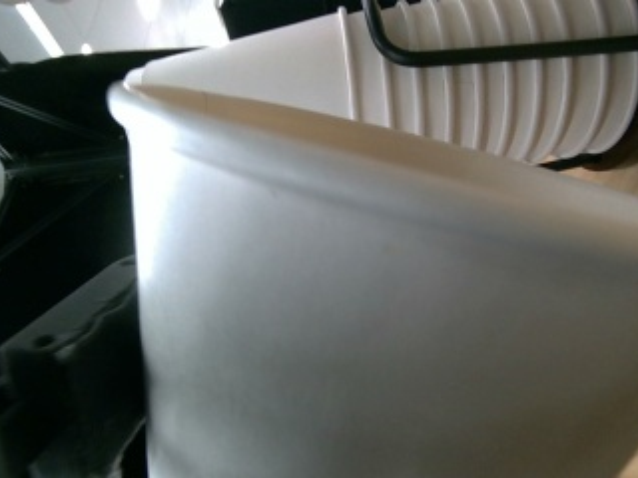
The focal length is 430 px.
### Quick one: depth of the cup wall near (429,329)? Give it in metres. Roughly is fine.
0.05 m.

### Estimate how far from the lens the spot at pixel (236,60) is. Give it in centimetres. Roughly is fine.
20 cm.

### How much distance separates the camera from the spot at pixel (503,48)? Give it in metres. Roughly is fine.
0.17 m.

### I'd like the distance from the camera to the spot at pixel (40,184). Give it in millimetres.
1694 mm.

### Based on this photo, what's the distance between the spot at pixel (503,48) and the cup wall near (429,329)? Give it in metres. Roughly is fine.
0.16 m.

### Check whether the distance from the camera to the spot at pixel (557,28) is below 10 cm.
Nope.

